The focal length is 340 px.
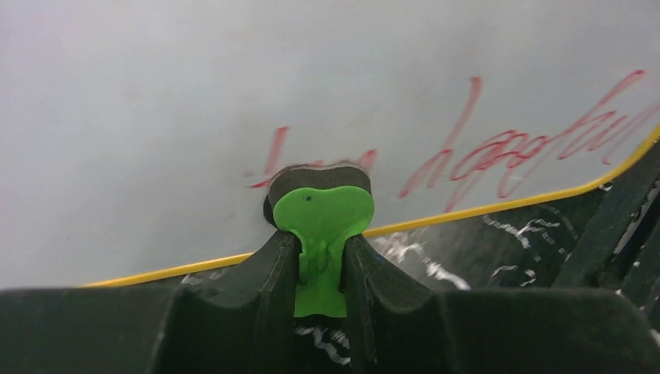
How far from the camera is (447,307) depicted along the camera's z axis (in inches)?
1.30

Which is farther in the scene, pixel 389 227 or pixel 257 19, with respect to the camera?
pixel 389 227

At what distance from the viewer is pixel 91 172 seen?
0.364 feet

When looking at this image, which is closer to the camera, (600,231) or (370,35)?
(370,35)

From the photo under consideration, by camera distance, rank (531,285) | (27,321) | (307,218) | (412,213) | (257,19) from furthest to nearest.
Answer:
1. (531,285)
2. (412,213)
3. (307,218)
4. (257,19)
5. (27,321)

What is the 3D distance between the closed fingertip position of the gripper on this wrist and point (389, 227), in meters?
0.03

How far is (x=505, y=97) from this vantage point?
0.410 ft

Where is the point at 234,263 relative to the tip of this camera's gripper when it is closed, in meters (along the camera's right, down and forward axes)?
(-0.039, 0.016, 0.005)

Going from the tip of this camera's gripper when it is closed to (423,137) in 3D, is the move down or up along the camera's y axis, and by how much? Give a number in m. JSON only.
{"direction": "up", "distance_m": 0.037}

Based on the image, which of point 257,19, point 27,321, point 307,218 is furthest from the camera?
point 307,218

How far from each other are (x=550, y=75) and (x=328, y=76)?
85 mm

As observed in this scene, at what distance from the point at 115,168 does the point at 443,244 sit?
0.487ft

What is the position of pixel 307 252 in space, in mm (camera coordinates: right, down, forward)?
(-6, 23, 126)

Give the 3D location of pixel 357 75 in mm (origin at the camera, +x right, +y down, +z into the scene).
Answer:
(11, -37, 107)

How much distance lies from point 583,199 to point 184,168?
203 millimetres

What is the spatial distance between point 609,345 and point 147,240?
0.472 ft

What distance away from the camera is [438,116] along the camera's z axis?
0.12 metres

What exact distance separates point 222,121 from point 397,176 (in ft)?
0.23

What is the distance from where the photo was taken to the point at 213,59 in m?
0.10

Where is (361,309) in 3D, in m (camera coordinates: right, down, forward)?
(0.009, 0.027, 0.076)

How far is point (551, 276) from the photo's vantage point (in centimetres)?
17.5

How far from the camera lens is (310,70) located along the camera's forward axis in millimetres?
104

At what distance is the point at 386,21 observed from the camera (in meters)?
0.10

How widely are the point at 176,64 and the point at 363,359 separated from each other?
3.60 inches

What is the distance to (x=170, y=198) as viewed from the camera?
0.410 feet

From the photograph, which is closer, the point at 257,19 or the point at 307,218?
the point at 257,19

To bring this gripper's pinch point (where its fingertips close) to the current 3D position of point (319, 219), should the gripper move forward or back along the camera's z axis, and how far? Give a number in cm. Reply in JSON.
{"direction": "back", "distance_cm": 3.0}
